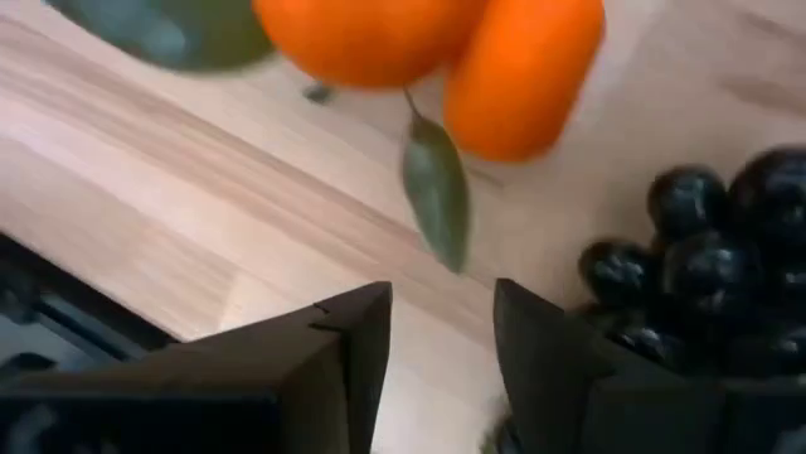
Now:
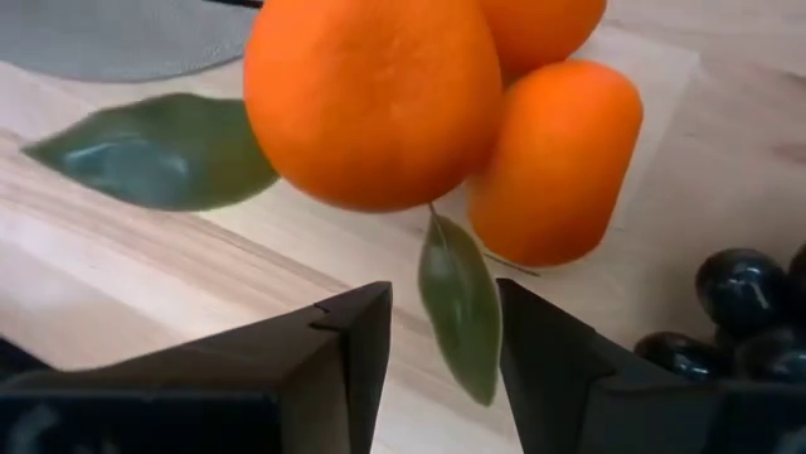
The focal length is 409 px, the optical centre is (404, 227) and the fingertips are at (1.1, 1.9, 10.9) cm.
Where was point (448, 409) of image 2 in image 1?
[436, 318]
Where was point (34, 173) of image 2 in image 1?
[28, 58]
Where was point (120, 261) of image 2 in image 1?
[111, 153]
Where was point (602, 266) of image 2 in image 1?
[563, 173]
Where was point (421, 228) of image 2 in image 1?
[400, 132]
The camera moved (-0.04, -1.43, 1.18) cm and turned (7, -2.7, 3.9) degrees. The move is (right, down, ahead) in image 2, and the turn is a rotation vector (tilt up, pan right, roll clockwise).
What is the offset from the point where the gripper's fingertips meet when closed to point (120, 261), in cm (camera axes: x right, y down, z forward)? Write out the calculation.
Same point in image 1: (111, 153)
Lens distortion: small
Without the rotation = (111, 153) rotated by (-7, 2.7, -3.9) degrees = (140, 224)
Shift in y = 224 - 261 = -37 px
Pixels from centre = 224 - 227 = -3 px
Depth = (focal length * move down - pixels from centre * move ahead) / shift = (409 * (-1.43) - (-3) * 1.18) / (-37) = (-584.87 - (-3.54)) / (-37) = -581.33 / (-37) = 15.7 cm
Right of the camera ≈ -11.1 cm
Down from the camera ≈ 1.3 cm
Offset = (right, down, depth) - fingertips = (-11.1, 1.3, 15.7) - (1.1, 1.9, 10.9) = (-12.2, -0.6, 4.8) cm
Would the fingertips close on that exact spot? no
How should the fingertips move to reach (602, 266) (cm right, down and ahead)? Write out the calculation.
Same point in image 1: (563, 173)
Lens distortion: small
Without the rotation = (563, 173) rotated by (-7, 2.7, -3.9) degrees = (581, 211)
Shift in y = 211 - 266 = -55 px
Pixels from centre = 211 - 227 = -16 px
Depth = (focal length * move down - pixels from centre * move ahead) / shift = (409 * (-1.43) - (-16) * 1.18) / (-55) = (-584.87 - (-18.88)) / (-55) = -565.99 / (-55) = 10.3 cm
Right of the camera = (x - centre x) * depth / focal length = (602 - 404) * 10.3 / 409 = 5.0 cm
Down from the camera = (y - centre y) * depth / focal length = (266 - 227) * 10.3 / 409 = 1.0 cm
Offset = (right, down, depth) - fingertips = (5.0, 1.0, 10.3) - (1.1, 1.9, 10.9) = (3.9, -0.9, -0.6) cm
Would the fingertips close on that exact spot? maybe
